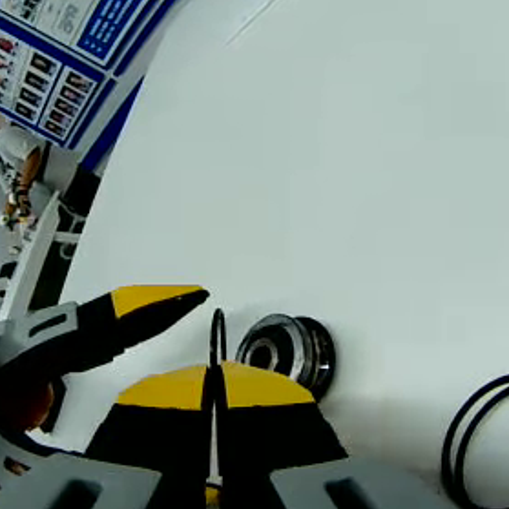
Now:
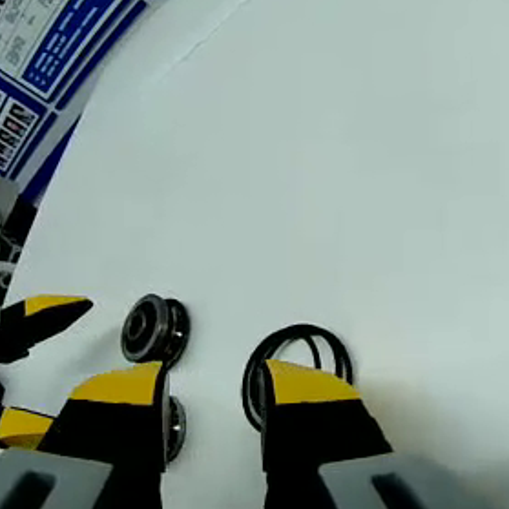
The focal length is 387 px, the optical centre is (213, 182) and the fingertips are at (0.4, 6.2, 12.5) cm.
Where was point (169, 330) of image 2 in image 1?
[313, 365]
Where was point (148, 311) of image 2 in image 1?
[280, 341]
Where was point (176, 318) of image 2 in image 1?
[319, 349]
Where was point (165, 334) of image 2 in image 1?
[309, 371]
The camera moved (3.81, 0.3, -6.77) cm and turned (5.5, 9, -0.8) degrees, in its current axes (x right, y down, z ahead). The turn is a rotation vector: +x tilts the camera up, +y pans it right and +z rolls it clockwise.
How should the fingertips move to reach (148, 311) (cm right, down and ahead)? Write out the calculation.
Same point in image 1: (280, 341)
Lens distortion: noticeable, but triangulation still works here
Without the rotation = (280, 341) rotated by (-5.5, -9, 0.8) degrees = (218, 384)
Shift in y = 384 - 311 = 73 px
Pixels from centre = 384 - 182 = 202 px
Depth = (focal length * move down - pixels from centre * move ahead) / shift = (387 * 0.3 - 202 * (-6.77)) / 73 = (116.1 - (-1367.54)) / 73 = 1483.64 / 73 = 20.3 cm
Right of the camera ≈ -3.6 cm
Down from the camera ≈ 7.1 cm
Offset = (right, down, depth) - fingertips = (-3.6, 7.1, 20.3) - (0.4, 6.2, 12.5) = (-4.0, 0.9, 7.8) cm
Between the fingers? no
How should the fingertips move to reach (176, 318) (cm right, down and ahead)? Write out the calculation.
Same point in image 1: (319, 349)
Lens distortion: too large to triangulate
Estimated depth ≈ 19.8 cm
Right of the camera ≈ -2.0 cm
Down from the camera ≈ 7.3 cm
Offset = (right, down, depth) - fingertips = (-2.0, 7.3, 19.8) - (0.4, 6.2, 12.5) = (-2.4, 1.1, 7.3) cm
Between the fingers? no
